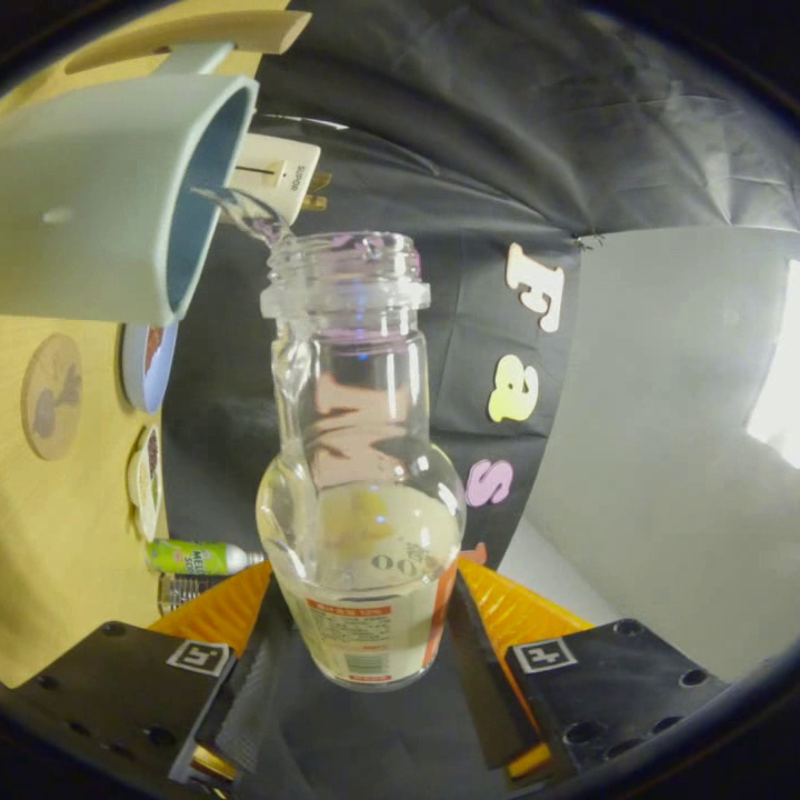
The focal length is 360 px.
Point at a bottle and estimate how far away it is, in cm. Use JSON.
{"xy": [360, 515], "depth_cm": 8.6}
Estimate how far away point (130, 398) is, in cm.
28.7
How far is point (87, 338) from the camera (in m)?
0.18
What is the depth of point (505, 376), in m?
1.19
